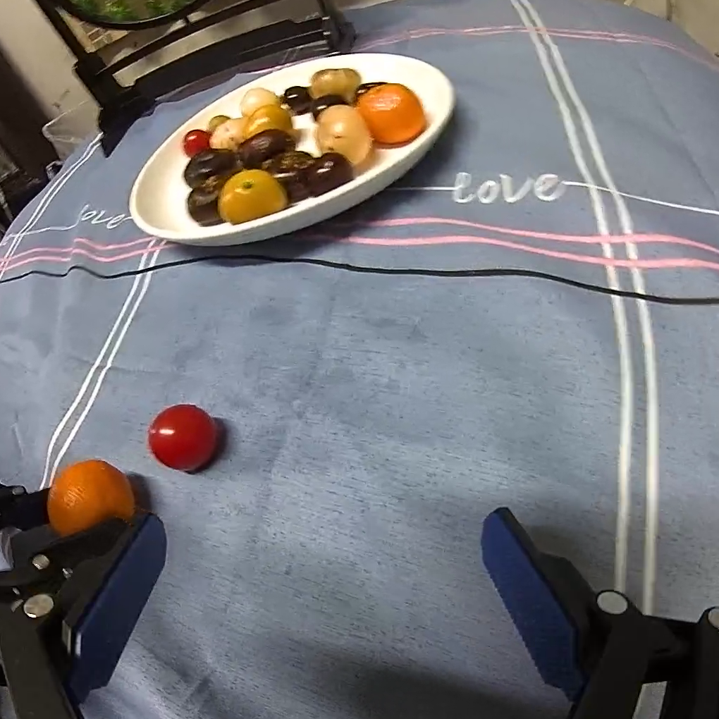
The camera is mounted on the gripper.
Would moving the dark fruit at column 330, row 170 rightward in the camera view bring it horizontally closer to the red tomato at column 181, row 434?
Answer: no
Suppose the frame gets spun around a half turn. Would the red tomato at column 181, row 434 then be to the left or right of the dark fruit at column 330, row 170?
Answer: right
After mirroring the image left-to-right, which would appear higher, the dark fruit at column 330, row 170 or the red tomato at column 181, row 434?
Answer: the dark fruit
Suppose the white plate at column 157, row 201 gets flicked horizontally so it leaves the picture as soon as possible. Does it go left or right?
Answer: left
